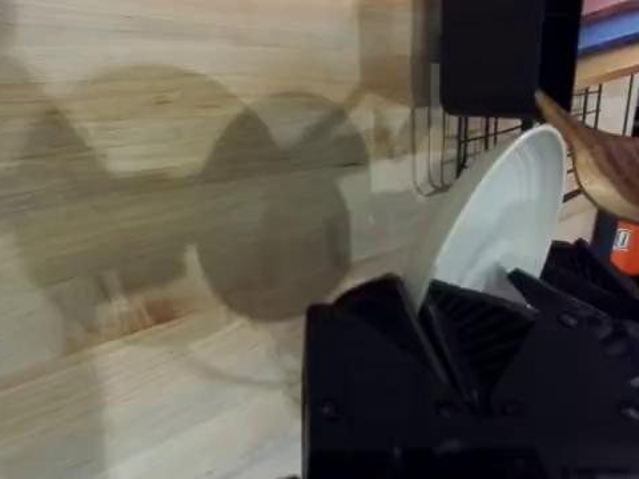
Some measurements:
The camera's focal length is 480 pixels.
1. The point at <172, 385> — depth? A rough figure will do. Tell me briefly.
Estimated at 32 cm.
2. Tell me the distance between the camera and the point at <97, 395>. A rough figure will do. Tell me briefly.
I'd say 29 cm.
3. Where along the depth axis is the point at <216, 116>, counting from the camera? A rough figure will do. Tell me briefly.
Its depth is about 30 cm.
